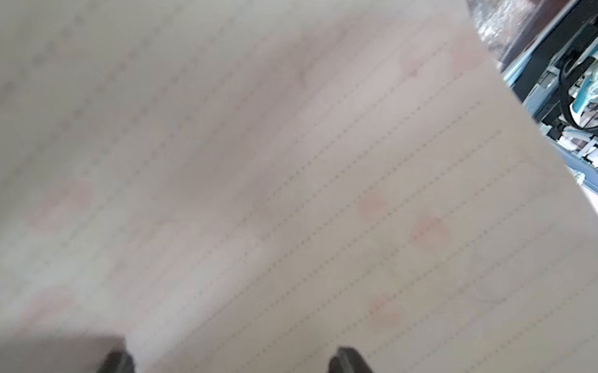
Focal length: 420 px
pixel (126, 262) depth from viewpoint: 7.2 centimetres
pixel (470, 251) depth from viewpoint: 12.0 centimetres
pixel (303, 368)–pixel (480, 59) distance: 8.9 centimetres
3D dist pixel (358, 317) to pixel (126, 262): 6.5 centimetres
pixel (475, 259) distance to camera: 12.0 centimetres
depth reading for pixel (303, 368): 11.4 centimetres
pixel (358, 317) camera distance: 11.6 centimetres
